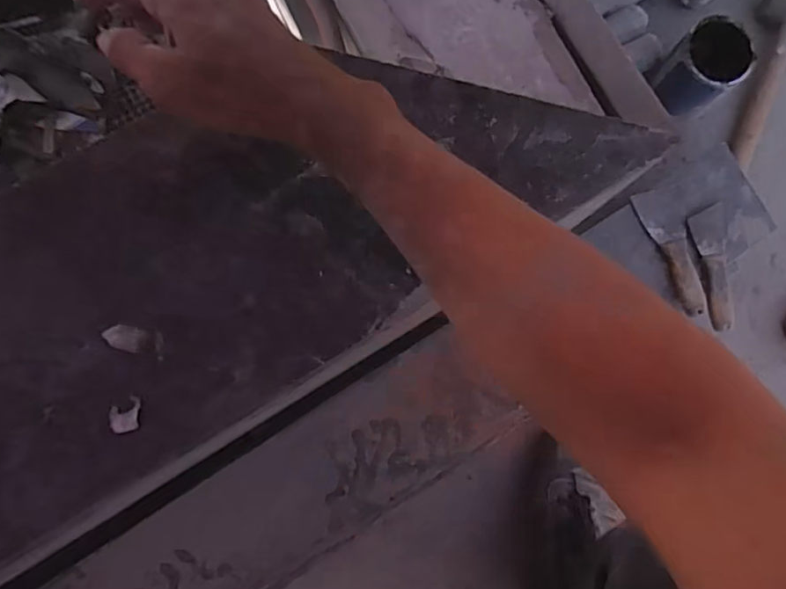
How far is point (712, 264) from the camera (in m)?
0.764
